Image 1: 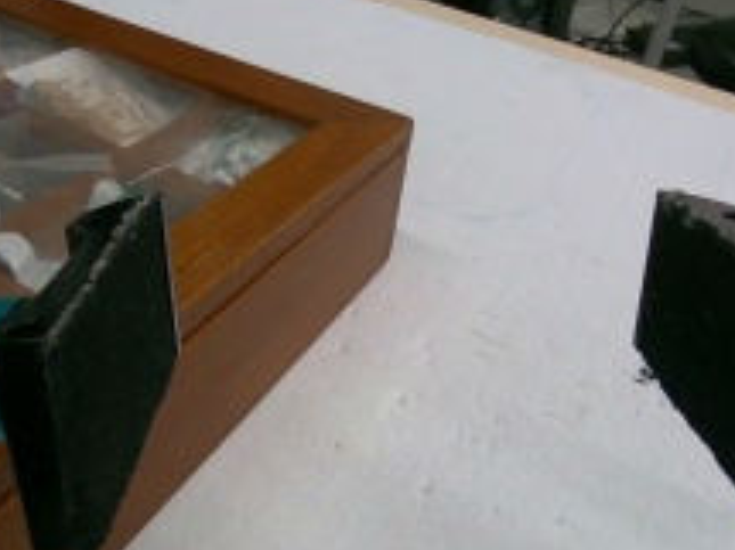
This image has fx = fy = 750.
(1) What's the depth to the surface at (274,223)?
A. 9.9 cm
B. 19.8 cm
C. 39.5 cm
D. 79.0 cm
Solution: B
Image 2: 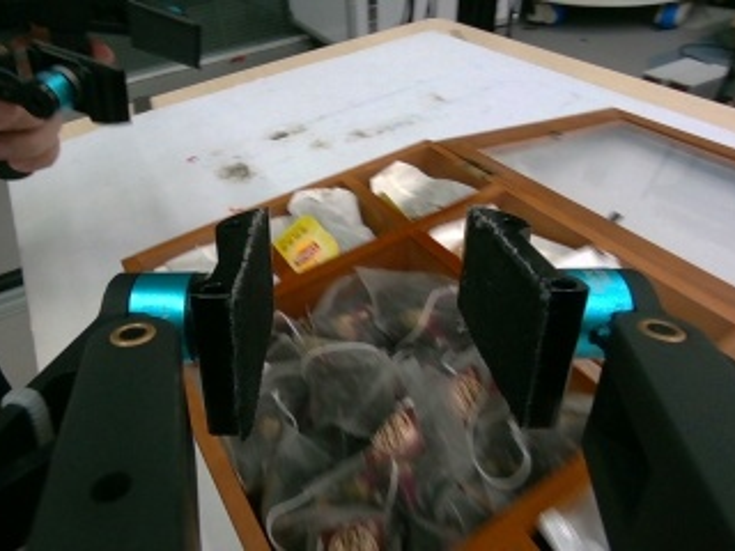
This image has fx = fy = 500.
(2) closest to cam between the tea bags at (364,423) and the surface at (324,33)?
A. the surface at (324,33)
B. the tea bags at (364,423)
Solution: B
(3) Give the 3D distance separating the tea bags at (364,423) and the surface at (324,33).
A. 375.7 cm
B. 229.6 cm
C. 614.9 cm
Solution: B
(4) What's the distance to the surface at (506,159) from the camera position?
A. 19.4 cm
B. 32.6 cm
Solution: B
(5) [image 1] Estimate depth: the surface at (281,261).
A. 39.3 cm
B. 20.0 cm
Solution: B
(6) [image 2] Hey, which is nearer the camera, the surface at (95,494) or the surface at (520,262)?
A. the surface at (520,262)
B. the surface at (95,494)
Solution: B
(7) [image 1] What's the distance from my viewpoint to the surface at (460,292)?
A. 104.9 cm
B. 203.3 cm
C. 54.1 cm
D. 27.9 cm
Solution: D
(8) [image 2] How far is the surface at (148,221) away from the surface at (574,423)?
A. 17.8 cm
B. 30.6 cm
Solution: B
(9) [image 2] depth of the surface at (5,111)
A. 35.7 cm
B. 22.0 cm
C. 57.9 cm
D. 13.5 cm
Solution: B
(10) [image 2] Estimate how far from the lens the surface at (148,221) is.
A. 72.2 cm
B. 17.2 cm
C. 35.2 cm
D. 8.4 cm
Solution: C
